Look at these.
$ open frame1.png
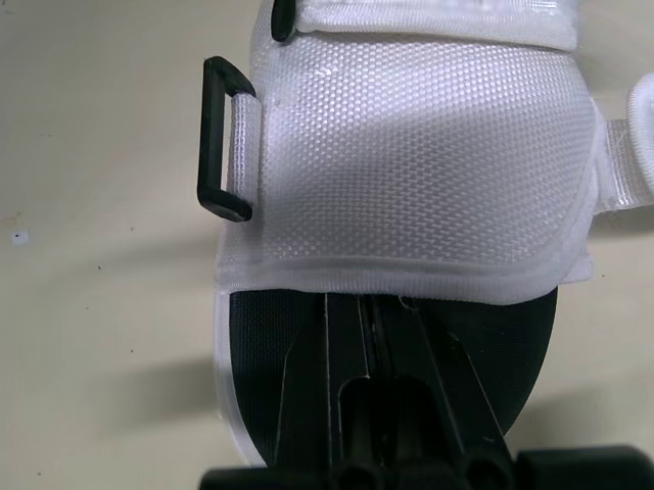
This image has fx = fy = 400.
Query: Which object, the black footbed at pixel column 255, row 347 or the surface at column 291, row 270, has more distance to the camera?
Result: black footbed at pixel column 255, row 347
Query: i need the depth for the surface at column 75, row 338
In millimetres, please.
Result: 112
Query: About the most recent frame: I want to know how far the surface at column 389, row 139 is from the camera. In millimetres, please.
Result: 76
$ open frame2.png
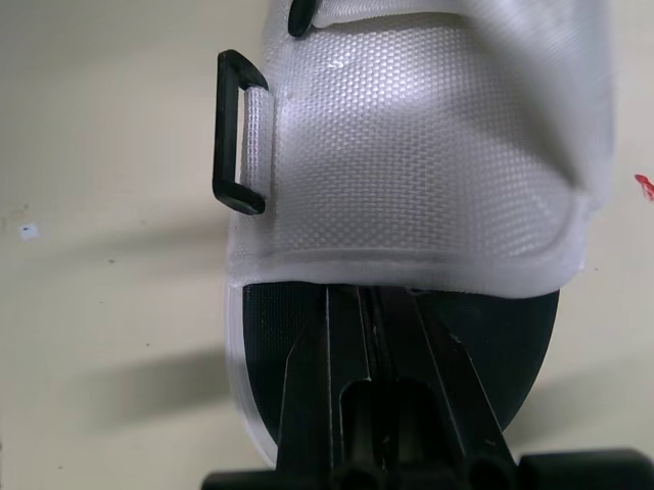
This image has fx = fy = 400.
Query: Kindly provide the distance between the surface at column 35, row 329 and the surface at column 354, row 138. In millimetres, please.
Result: 101
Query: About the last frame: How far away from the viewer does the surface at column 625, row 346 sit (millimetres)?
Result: 145
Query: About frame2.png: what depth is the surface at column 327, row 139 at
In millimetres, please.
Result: 86
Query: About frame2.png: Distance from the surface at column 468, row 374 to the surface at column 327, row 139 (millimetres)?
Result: 54
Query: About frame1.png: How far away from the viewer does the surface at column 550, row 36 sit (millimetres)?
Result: 86
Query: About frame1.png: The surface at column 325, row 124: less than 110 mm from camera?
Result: yes
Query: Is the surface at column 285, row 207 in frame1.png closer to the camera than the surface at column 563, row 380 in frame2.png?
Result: yes
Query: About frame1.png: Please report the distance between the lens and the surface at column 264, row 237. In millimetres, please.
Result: 79
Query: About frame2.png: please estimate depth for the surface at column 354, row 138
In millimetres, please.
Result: 84
